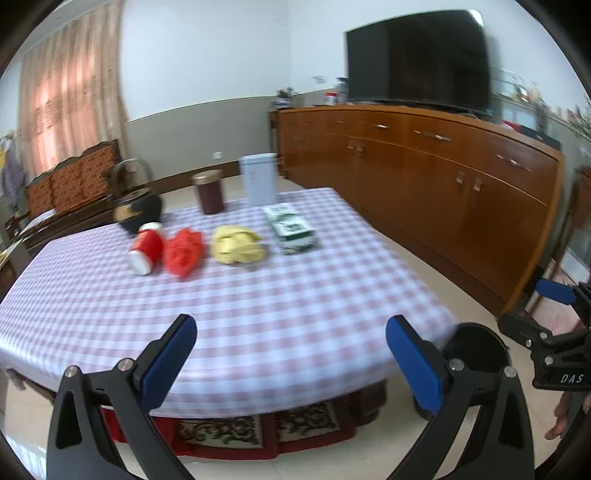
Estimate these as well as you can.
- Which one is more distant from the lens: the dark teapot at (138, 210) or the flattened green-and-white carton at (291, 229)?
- the dark teapot
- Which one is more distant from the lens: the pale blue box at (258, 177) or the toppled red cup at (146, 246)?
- the pale blue box
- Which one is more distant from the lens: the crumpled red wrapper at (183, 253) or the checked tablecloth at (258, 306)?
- the crumpled red wrapper
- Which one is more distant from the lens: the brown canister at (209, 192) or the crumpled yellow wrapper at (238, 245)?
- the brown canister
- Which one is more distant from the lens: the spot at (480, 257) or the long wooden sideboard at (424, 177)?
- the long wooden sideboard at (424, 177)
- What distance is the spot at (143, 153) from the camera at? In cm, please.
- about 200.5 cm
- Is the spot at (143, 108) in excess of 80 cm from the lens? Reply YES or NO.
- YES
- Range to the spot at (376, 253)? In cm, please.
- about 36.0 cm
